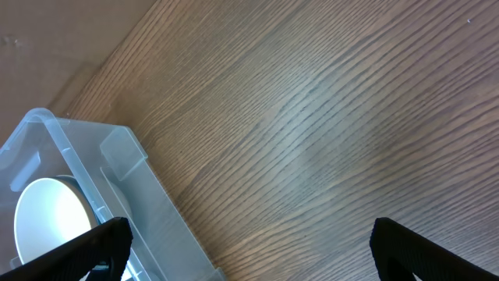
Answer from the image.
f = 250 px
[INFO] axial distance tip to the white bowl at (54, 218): 22.7 centimeters
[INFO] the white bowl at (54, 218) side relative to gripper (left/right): left
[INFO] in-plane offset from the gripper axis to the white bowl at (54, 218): 29.9 centimeters left / 20.0 centimeters down
